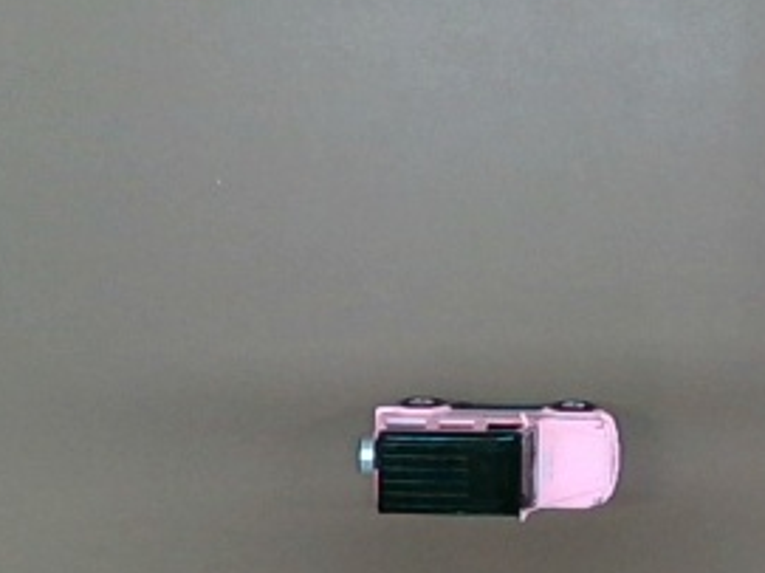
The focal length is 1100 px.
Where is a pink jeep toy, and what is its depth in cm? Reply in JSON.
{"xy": [441, 455], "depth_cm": 53.8}
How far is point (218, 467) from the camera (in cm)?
59.0
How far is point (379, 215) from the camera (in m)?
0.58
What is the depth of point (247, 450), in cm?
58.9
